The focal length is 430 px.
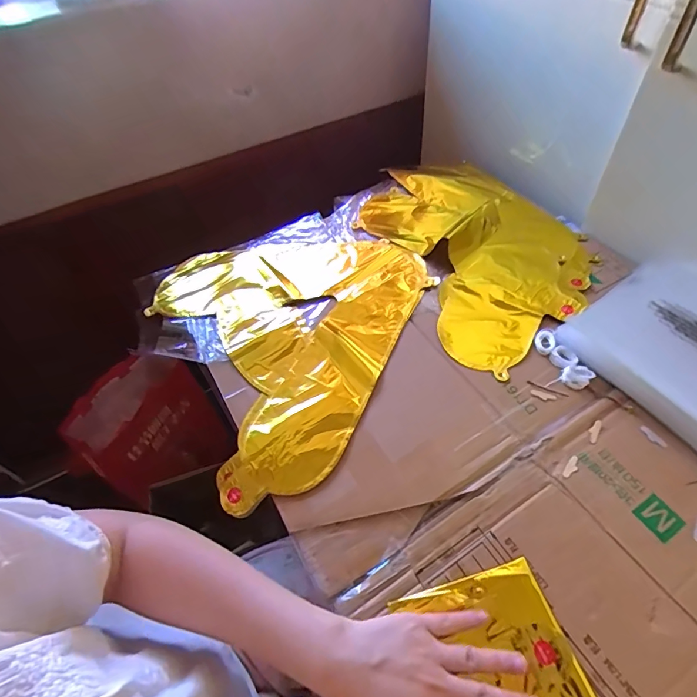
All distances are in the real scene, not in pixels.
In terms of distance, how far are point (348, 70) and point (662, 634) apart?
53.13 inches

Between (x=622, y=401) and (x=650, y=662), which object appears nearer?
(x=650, y=662)

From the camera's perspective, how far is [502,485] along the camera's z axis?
1.399 ft

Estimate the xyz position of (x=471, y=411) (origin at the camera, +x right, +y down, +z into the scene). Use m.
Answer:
(0.136, 0.069, 0.479)

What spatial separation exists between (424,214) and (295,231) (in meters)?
0.212

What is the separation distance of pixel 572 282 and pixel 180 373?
878 millimetres

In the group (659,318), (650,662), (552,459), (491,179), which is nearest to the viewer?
(650,662)

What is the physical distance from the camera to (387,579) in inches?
15.28

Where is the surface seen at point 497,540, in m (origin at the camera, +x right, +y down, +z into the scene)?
(0.136, 0.176, 0.397)

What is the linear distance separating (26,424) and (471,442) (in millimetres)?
1257

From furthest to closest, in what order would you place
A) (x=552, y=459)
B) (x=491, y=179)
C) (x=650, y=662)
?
(x=491, y=179) → (x=552, y=459) → (x=650, y=662)

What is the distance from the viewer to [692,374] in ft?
1.555

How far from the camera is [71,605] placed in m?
0.286

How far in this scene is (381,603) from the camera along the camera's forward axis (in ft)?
1.234

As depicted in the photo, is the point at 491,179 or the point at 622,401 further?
the point at 491,179

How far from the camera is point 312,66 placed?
109.7 centimetres

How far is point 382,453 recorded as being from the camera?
0.456m

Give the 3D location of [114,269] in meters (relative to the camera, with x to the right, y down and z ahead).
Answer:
(-0.544, -0.184, 1.011)

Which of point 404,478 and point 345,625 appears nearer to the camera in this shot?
point 345,625

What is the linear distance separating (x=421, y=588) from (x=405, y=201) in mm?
581

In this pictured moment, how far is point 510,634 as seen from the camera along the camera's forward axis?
34.6 centimetres

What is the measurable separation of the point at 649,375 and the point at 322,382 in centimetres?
36.7

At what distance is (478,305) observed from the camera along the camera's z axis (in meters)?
0.577
